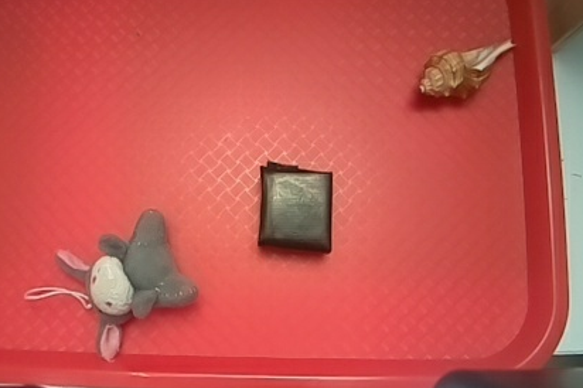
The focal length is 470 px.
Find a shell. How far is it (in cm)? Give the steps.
Pixel: (453, 72)
Endpoints: (463, 51), (470, 96)
Size in pixels = sqrt((470 - 463)^2 + (96 - 51)^2) = 46 px
Actual size: about 2.8 cm
Depth = focal length * actual size / size in pixels = 470 * 2.8 / 46 = 28.6 cm
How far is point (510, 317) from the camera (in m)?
0.284
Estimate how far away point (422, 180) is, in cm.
29.4
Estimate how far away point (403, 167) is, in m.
0.295
